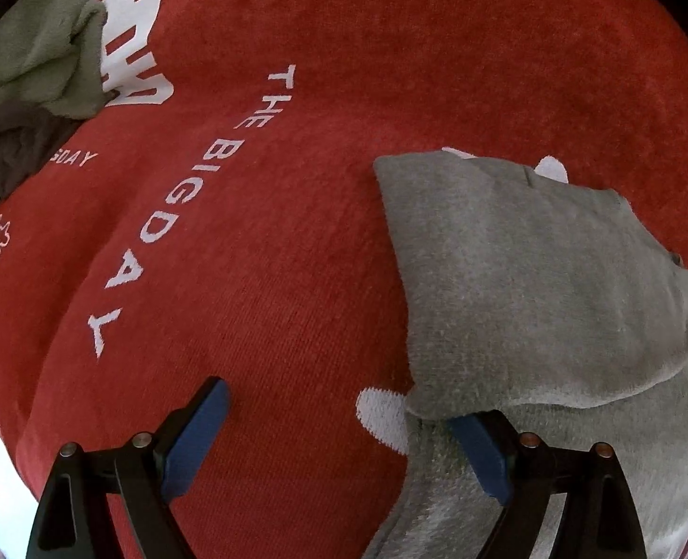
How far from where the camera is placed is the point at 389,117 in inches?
8.88

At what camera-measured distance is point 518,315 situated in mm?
109

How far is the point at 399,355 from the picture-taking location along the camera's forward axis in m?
0.133

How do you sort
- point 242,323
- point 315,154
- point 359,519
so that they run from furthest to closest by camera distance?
1. point 315,154
2. point 242,323
3. point 359,519

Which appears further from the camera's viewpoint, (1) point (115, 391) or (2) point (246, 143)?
(2) point (246, 143)

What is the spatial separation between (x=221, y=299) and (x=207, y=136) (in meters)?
0.179

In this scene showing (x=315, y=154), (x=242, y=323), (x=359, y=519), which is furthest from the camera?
(x=315, y=154)

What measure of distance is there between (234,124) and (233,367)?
22.2cm

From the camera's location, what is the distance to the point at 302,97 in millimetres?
239

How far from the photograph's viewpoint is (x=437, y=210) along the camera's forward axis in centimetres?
14.3

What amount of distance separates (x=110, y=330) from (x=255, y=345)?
0.349ft

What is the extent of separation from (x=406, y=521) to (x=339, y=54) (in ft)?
1.039

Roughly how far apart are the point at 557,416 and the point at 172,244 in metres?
0.236

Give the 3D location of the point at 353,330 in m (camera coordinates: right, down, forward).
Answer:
(0.005, 0.025, 0.141)

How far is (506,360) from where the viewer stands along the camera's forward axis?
0.096m

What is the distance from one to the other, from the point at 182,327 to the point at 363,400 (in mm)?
104

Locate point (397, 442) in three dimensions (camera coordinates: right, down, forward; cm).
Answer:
(2.5, 7.2, 11.2)

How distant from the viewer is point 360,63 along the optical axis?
0.662 feet

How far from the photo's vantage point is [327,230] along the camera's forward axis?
16.9cm

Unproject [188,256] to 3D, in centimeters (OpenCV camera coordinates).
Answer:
(-9.7, -1.5, 16.3)

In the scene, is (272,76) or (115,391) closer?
(115,391)

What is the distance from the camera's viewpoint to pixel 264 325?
142 millimetres

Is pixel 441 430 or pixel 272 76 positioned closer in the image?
pixel 441 430
